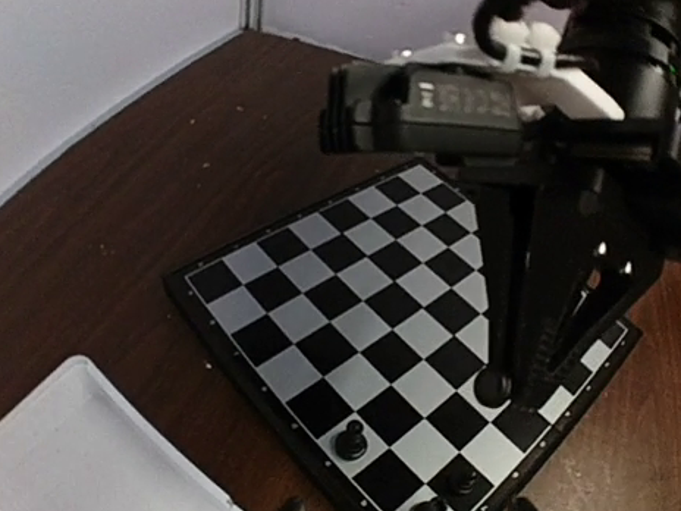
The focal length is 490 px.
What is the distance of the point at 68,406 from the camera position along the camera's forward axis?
28.2cm

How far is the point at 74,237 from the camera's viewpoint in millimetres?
399

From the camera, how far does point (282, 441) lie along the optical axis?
29.9 centimetres

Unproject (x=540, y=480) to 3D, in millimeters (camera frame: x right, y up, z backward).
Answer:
(131, -153, -288)

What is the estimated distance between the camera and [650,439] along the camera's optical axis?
30.9 centimetres

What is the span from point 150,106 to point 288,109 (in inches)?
6.68

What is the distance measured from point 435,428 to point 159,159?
0.371 m

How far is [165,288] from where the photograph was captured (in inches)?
14.58

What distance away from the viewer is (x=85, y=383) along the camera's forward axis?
0.289 metres

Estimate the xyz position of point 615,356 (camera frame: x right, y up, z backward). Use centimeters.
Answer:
(21.9, -8.1, -34.6)

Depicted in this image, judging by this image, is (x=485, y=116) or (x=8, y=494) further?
(x=8, y=494)

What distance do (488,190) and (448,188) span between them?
0.968 ft

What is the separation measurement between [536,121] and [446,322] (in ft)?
0.746

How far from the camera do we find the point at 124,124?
1.712ft

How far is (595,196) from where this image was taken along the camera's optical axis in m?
0.137

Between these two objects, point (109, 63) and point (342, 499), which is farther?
point (109, 63)

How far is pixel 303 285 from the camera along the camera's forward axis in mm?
367

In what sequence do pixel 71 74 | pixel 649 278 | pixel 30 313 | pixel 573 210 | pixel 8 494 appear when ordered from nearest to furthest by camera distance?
1. pixel 573 210
2. pixel 649 278
3. pixel 8 494
4. pixel 30 313
5. pixel 71 74

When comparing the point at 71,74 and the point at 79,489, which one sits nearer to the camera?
the point at 79,489

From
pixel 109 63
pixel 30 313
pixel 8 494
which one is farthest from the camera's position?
pixel 109 63

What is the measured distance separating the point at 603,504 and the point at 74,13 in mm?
666

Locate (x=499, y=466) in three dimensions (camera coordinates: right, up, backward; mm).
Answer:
(98, -133, -280)

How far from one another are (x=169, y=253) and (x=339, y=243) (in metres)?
0.143
